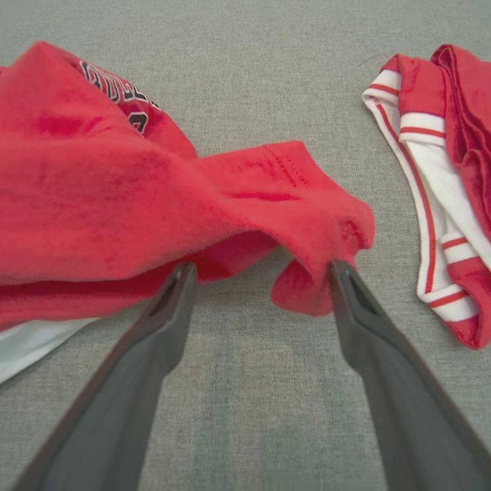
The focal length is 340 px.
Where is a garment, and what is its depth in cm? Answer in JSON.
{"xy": [20, 195], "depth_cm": 10.0}
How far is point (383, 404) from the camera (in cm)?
7.0
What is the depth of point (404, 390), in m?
0.07
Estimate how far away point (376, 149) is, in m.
0.21
